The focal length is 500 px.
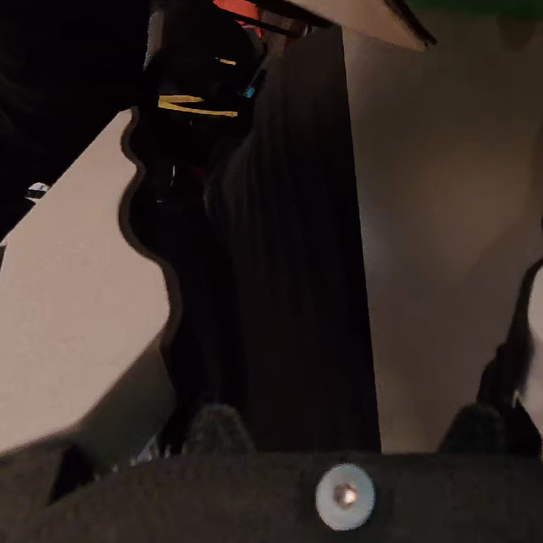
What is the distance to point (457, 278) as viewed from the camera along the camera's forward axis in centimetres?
18.6

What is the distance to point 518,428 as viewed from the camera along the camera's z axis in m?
0.156

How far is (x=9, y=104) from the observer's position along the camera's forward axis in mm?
395

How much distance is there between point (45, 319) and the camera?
0.081 metres

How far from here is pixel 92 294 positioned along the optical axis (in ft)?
0.272

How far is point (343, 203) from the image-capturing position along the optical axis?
0.305m

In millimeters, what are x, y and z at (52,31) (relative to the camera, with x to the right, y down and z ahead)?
(-129, -146, 300)

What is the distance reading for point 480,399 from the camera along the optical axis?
173 millimetres

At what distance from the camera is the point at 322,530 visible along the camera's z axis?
5.4 cm

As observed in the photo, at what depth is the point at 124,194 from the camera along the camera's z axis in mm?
99
